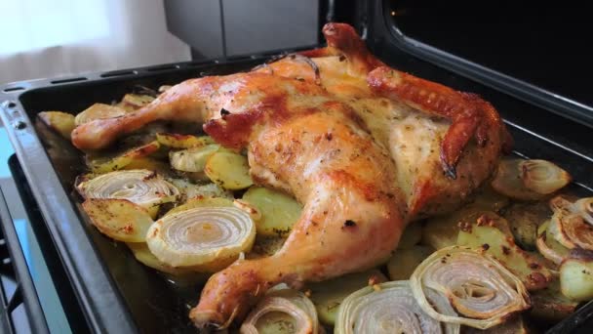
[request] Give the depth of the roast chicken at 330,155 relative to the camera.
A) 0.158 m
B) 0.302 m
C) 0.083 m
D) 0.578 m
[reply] D
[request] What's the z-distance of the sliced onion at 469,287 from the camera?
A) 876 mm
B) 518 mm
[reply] B
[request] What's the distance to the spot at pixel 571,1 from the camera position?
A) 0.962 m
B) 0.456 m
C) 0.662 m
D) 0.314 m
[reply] C
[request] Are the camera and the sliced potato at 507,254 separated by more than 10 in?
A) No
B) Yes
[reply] B
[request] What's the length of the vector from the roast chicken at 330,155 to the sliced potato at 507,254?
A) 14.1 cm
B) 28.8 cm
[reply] A
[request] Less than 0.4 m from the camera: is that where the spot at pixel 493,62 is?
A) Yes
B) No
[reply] B
